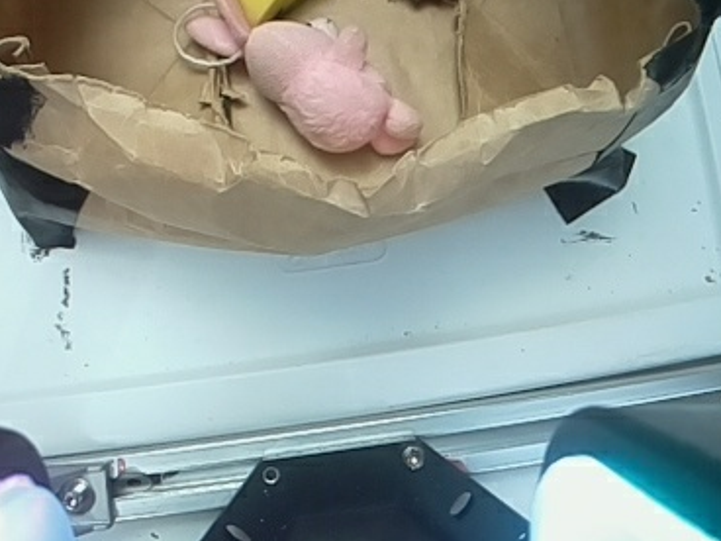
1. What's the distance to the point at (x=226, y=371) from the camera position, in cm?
around 28.3 cm
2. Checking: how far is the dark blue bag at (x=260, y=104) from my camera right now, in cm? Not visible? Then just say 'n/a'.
n/a
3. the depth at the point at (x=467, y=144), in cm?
around 16.8 cm
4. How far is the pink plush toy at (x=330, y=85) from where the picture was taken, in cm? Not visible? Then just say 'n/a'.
around 24.7 cm
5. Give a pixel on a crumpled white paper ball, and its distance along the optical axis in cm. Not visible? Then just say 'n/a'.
n/a
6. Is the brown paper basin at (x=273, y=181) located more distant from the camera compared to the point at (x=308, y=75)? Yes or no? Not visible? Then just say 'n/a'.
no
